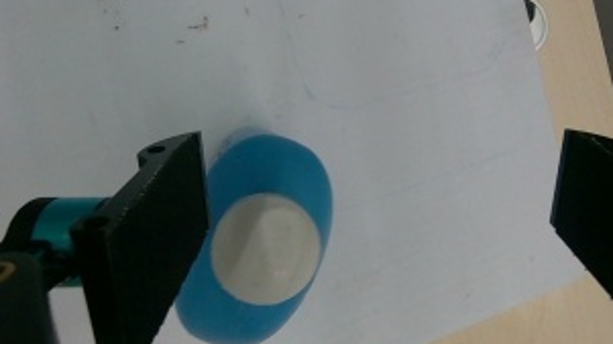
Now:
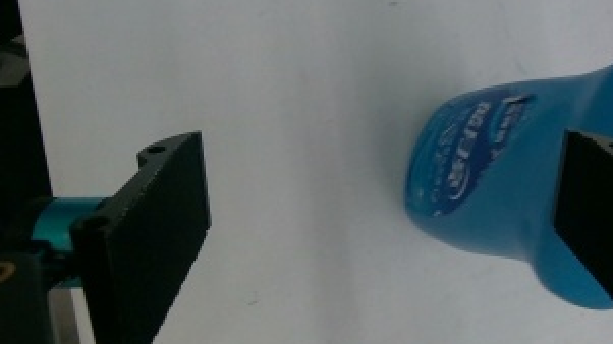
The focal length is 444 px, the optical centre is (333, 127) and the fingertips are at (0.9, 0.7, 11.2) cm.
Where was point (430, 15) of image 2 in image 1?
[218, 50]
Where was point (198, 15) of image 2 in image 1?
out of view
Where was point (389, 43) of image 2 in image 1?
[178, 80]
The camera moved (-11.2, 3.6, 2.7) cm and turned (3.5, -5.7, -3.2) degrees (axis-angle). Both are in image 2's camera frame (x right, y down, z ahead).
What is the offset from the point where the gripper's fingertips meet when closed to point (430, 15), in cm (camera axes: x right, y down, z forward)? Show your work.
Match in image 1: (218, 50)
Lens distortion: small
Corrected for the turn = (218, 50) rotated by (-3.5, 5.7, 3.2) degrees = (268, 74)
Shift in x = 268 − 430 = -162 px
Pixels from centre = 268 − 333 = -65 px
Depth = (focal length × move right − pixels from centre × move ahead) / shift = (444 × (-11.2) − (-65) × 2.7) / (-162) = (-4972.8 − (-175.5)) / (-162) = -4797.3 / (-162) = 29.6 cm
Right of the camera = (x − centre x) × depth / focal length = (430 − 333) × 29.6 / 444 = 6.5 cm
Down from the camera = (y − centre y) × depth / focal length = (15 − 127) × 29.6 / 444 = -7.5 cm
Offset = (right, down, depth) − fingertips = (6.5, -7.5, 29.6) − (0.9, 0.7, 11.2) = (5.6, -8.2, 18.4) cm
Between the fingers? no
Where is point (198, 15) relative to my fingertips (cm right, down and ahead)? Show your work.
Match in image 1: out of view, so can't triangulate
Depth by eye ≈ 27.2 cm
Right of the camera = (x − centre x) × depth / focal length = (198 − 333) × 27.2 / 444 = -8.3 cm
Down from the camera = (y − centre y) × depth / focal length = (15 − 127) × 27.2 / 444 = -6.9 cm
Offset = (right, down, depth) − fingertips = (-8.3, -6.9, 27.2) − (0.9, 0.7, 11.2) = (-9.2, -7.6, 16.0) cm
Between the fingers? no
